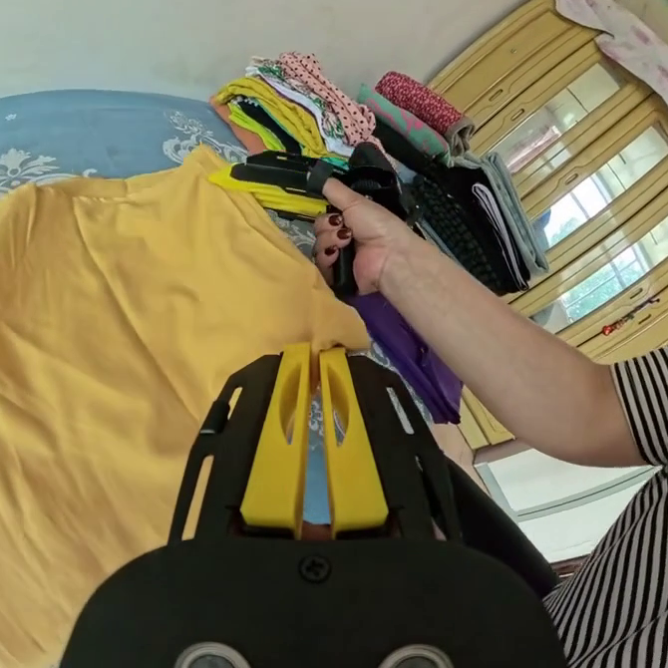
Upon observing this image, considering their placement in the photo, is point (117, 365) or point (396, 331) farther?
point (396, 331)

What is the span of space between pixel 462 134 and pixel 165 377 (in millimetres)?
1746

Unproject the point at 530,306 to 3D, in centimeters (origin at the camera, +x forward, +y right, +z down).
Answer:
(186.7, 150.8, -23.4)

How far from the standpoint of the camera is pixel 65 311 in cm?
29.1

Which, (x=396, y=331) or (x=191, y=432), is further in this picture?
(x=396, y=331)

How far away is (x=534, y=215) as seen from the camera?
1.681 meters

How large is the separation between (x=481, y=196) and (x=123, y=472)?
1.470 m

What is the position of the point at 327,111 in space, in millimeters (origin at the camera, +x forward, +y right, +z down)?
(716, -7, -685)

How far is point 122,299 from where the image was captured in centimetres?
34.5

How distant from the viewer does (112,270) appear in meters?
0.351

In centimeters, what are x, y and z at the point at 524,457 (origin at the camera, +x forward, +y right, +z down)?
(225.8, 192.1, 116.4)

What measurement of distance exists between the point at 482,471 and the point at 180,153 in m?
3.369

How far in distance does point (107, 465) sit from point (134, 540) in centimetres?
9.9

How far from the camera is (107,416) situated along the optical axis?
27.6 centimetres

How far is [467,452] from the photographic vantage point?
8.537 feet

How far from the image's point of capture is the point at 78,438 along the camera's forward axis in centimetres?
23.7

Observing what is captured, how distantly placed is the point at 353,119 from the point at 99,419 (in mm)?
955

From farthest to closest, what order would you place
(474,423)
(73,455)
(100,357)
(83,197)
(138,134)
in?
(474,423) → (138,134) → (83,197) → (100,357) → (73,455)

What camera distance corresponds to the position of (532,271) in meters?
1.073

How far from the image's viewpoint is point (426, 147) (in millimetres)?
1271

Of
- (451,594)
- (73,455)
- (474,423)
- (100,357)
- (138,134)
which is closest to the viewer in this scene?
(451,594)

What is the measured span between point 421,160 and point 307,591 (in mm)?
1645
